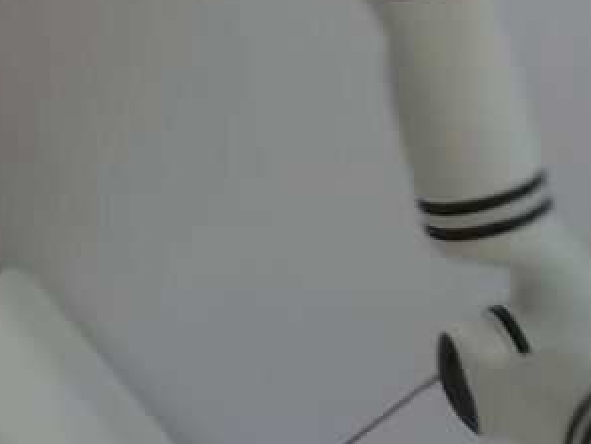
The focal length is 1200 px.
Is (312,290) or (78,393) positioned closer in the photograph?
(78,393)

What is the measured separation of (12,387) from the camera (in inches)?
24.56

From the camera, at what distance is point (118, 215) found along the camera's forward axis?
0.810 meters

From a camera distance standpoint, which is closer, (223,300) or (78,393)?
(78,393)

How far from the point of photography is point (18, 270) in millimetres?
746

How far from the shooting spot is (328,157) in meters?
0.807

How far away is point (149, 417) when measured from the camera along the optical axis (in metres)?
0.781

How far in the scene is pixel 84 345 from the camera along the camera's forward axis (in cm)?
76.0

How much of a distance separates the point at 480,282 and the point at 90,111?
0.286m

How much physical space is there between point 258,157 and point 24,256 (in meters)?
0.170

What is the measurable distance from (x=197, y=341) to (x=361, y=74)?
0.700 feet

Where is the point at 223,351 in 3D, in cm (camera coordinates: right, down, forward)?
(-5.0, 8.9, 82.3)

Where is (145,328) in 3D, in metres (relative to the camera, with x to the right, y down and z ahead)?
(-0.102, 0.072, 0.820)

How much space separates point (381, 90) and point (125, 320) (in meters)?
0.233

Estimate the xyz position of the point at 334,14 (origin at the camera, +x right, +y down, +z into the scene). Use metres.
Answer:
(0.026, -0.136, 0.796)

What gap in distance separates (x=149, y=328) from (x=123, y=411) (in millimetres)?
89

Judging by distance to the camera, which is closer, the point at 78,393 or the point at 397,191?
the point at 78,393

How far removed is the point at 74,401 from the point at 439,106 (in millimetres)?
317

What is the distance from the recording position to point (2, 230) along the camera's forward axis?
0.810m

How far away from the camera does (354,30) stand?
79.7 cm

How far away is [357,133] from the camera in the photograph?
31.69 inches
